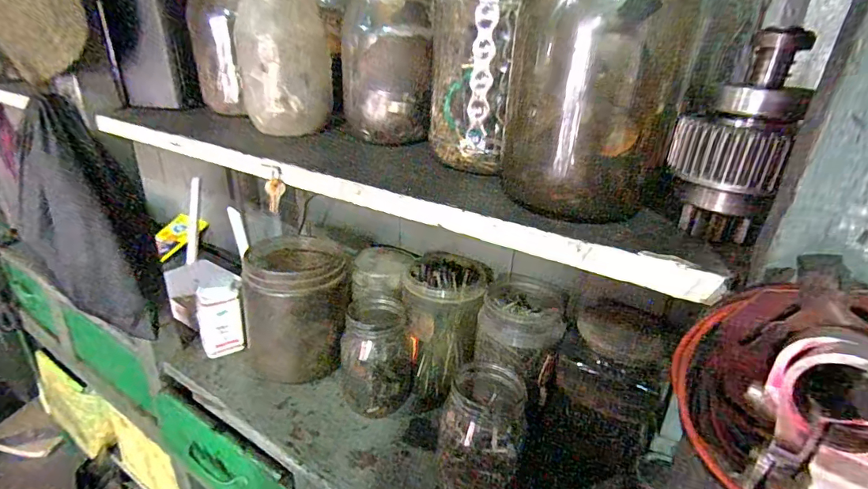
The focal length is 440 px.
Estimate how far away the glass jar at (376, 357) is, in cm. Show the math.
Edges: (376, 296), (376, 418)
True span ~ 14.7 cm
Apparent span = 418 - 296 = 122 px
Depth = focal length * true span / apparent span = 440 * 14.7 / 122 = 53.0 cm
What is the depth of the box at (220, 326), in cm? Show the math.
Edges: (215, 286), (225, 356)
True span ~ 9.5 cm
Apparent span = sqrt((225 - 215)**2 + (356 - 286)**2) = 71 px
Depth = focal length * true span / apparent span = 440 * 9.5 / 71 = 58.9 cm
